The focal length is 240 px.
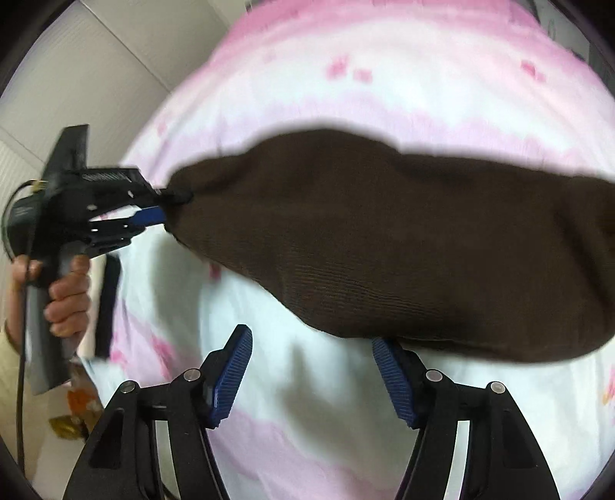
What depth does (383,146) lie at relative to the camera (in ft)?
0.65

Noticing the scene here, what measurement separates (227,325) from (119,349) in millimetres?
343

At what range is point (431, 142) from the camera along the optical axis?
0.20 metres

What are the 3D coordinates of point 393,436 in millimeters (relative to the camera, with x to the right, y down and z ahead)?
(69, 142, 151)

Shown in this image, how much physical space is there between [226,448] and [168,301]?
211 mm

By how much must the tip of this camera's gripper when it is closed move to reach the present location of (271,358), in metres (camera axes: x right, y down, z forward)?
(-0.038, 0.051, 0.081)

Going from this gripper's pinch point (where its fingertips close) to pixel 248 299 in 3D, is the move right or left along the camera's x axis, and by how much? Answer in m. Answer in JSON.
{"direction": "left", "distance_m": 0.063}

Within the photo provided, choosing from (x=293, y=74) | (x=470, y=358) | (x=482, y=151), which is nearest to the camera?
(x=470, y=358)

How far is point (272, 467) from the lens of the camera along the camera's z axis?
183mm

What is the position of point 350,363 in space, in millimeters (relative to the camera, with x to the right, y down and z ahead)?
(33, 81, 183)

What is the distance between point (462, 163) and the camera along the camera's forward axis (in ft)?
0.54

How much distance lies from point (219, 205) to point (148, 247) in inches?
9.09

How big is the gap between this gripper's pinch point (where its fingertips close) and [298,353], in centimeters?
8.3

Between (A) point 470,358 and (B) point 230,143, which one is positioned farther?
(B) point 230,143

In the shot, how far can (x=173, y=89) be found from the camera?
3.619 feet

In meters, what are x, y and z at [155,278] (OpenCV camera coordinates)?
(-0.234, 0.020, 0.305)

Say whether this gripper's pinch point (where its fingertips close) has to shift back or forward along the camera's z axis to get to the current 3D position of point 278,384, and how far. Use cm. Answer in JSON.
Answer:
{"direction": "forward", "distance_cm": 7.2}

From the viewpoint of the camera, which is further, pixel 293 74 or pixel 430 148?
pixel 293 74

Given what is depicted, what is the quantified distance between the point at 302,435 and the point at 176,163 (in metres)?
0.50

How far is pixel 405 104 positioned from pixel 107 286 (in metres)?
0.63

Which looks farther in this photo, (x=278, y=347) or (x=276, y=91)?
(x=276, y=91)

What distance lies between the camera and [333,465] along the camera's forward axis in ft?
0.52

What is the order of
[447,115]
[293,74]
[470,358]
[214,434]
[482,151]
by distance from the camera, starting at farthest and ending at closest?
1. [293,74]
2. [214,434]
3. [447,115]
4. [482,151]
5. [470,358]

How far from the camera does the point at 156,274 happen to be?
12.05 inches

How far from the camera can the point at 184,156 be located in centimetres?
38.8

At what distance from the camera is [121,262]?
1.371 ft

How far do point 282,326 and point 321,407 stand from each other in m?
0.08
